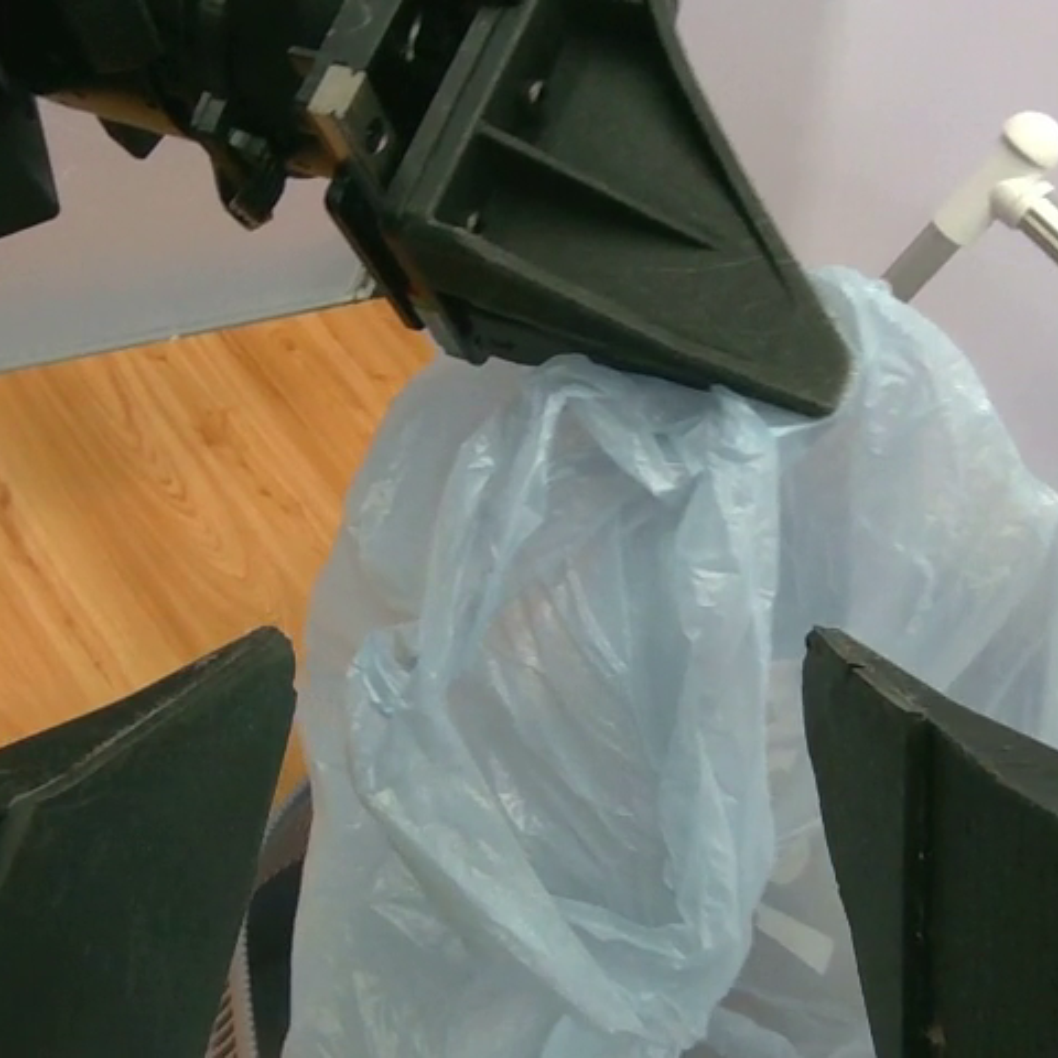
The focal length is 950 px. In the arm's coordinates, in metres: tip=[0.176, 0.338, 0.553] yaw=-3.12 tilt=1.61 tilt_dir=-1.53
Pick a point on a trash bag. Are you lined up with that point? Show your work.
Trash bag: at (616, 527)
Where the gripper would land if it went straight down: (464, 748)
Gap right in the image ≈ 0.012 m
Gap up in the image ≈ 0.029 m
Image right, in the arm's axes = (cos(yaw), sin(yaw)) = (cos(-3.12), sin(-3.12)) = (-1.000, -0.022)
Image up, in the arm's axes = (-sin(yaw), cos(yaw)) = (0.022, -1.000)
Move = gap right × image right + gap up × image up = 0.012 × (-1.000, -0.022) + 0.029 × (0.022, -1.000) = (-0.011, -0.029) m
Target = tip + move = (0.176, 0.338) + (-0.011, -0.029) = (0.165, 0.309) m
Length of the move = √((-0.011)² + (-0.029)²) = 0.031 m
Lined up (within 0.02 m)? 0.031 ≥ 0.02, so no
